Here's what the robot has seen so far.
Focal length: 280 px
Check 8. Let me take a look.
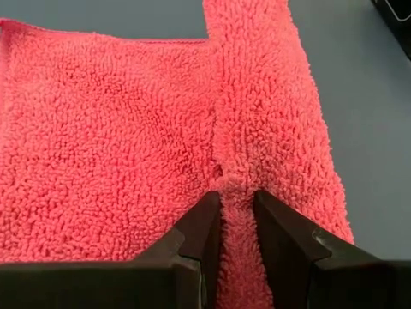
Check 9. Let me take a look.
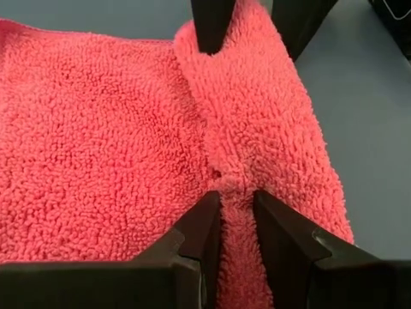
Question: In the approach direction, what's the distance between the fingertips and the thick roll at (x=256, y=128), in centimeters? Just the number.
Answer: 1.2

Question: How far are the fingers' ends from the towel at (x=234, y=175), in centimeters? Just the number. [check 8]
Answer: 1.3

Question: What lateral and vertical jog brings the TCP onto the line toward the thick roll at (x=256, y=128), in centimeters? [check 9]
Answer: right 0.8 and up 2.8

